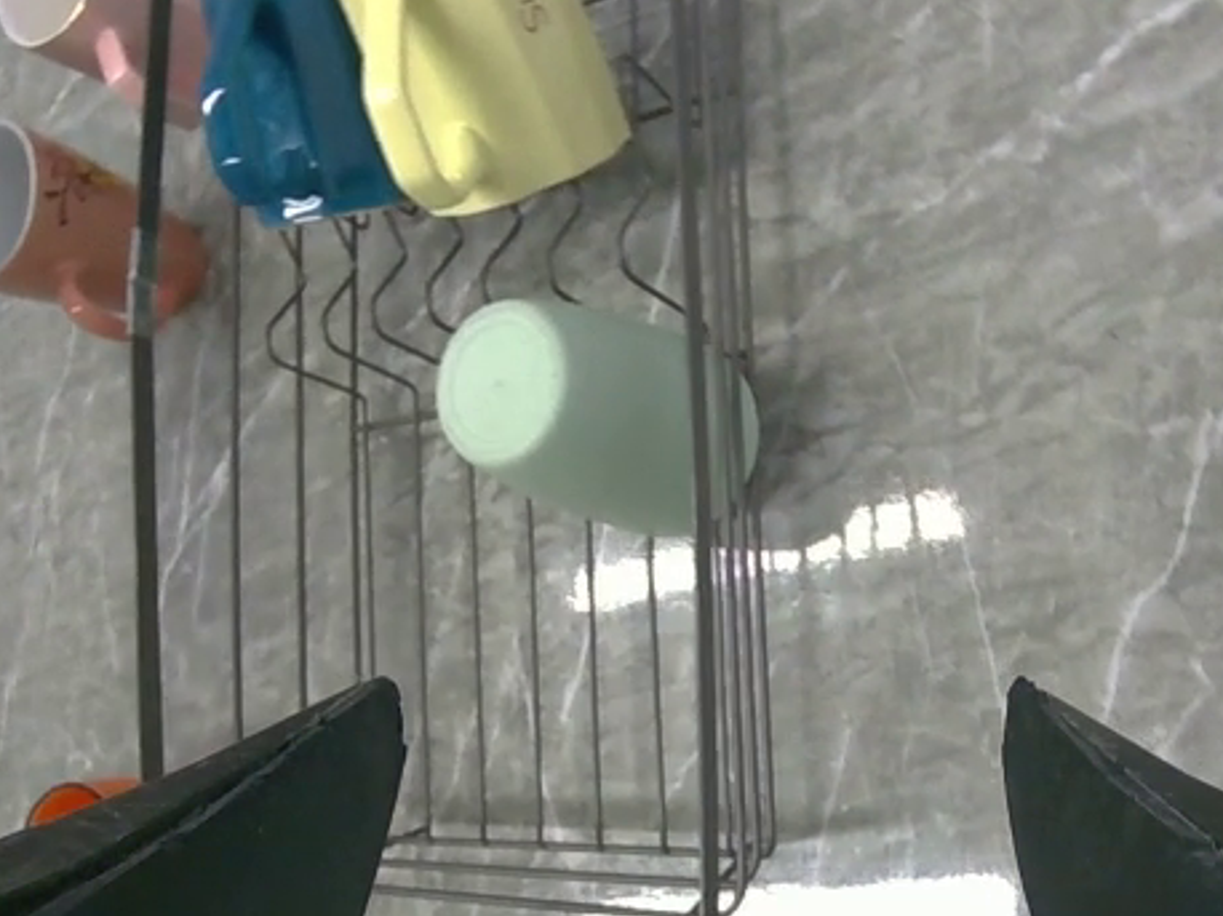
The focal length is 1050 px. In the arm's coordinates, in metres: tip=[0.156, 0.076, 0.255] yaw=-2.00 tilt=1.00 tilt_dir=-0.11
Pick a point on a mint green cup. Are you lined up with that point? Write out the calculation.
Mint green cup: pixel (562, 396)
Going straight down, the gripper lands at: (1042, 668)
Gap right in the picture: about -0.113 m
Gap up in the picture: about 0.083 m
Picture right, in the arm's axes = (cos(yaw), sin(yaw)) = (cos(-2.00), sin(-2.00)) = (-0.416, -0.909)
Picture up, in the arm's axes = (-sin(yaw), cos(yaw)) = (0.909, -0.416)
Move = gap right * picture right + gap up * picture up = -0.113 * (-0.416, -0.909) + 0.083 * (0.909, -0.416) = (0.122, 0.068) m
Goal = tip + move = (0.156, 0.076) + (0.122, 0.068) = (0.278, 0.144) m
Distance to move = sqrt(0.122^2 + 0.068^2) = 0.140 m
Lined up (within 0.02 m)? 0.140 >= 0.02, so no
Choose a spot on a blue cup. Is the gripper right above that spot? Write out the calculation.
Blue cup: pixel (289, 134)
Going straight down, the gripper lands at: (1042, 668)
Gap right in the picture: about -0.249 m
Gap up in the picture: about 0.200 m
Picture right, in the arm's axes = (cos(yaw), sin(yaw)) = (cos(-2.00), sin(-2.00)) = (-0.416, -0.909)
Picture up, in the arm's axes = (-sin(yaw), cos(yaw)) = (0.909, -0.416)
Move = gap right * picture right + gap up * picture up = -0.249 * (-0.416, -0.909) + 0.200 * (0.909, -0.416) = (0.285, 0.143) m
Goal = tip + move = (0.156, 0.076) + (0.285, 0.143) = (0.441, 0.219) m
Distance to move = sqrt(0.285^2 + 0.143^2) = 0.319 m
Lined up (within 0.02 m)? 0.319 >= 0.02, so no
